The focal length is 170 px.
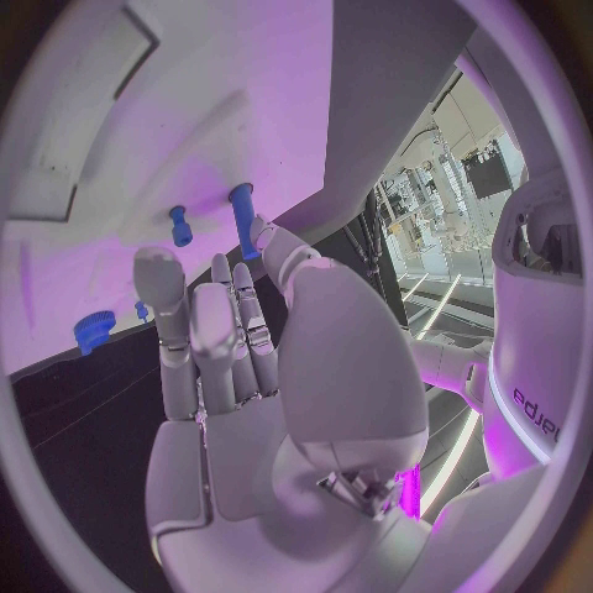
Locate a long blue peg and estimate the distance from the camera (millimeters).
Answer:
(241, 215), 111 millimeters

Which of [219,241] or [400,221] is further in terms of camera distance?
[400,221]

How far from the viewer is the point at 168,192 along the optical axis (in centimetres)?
7.6

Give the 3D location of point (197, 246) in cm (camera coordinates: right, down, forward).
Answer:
(-9.8, -4.2, 15.6)

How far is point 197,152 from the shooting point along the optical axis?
6.8 cm

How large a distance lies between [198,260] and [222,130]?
14.9 centimetres

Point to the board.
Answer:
(185, 113)

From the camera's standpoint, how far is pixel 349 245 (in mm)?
641

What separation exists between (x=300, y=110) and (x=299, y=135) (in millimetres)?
21

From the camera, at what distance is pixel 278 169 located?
0.421ft

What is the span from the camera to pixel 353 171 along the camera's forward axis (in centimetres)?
20.6

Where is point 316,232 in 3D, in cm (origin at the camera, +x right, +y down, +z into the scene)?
(7.8, -14.8, 46.7)

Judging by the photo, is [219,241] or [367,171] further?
[367,171]

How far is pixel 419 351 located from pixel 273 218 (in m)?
0.411

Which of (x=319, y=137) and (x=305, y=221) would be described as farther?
(x=305, y=221)

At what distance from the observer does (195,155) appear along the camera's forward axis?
0.226ft

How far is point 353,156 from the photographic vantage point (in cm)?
16.7

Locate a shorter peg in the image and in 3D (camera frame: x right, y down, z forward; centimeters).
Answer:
[182,225], at (-7.1, -3.7, 9.2)

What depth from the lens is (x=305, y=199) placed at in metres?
0.218

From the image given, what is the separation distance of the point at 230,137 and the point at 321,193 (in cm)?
18.0
